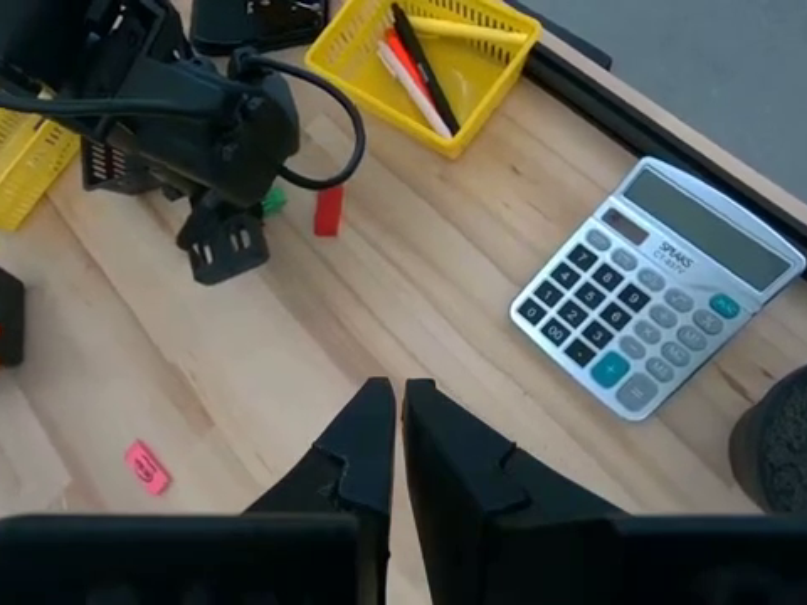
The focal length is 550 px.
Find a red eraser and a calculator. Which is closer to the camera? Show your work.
Red eraser: pixel (143, 462), depth ≈ 46.8 cm
Calculator: pixel (675, 266), depth ≈ 35.9 cm
Comparison: 35.9 < 46.8
Closer to the camera: calculator
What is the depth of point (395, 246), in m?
0.448
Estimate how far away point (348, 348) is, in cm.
44.1
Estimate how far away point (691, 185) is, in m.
0.351
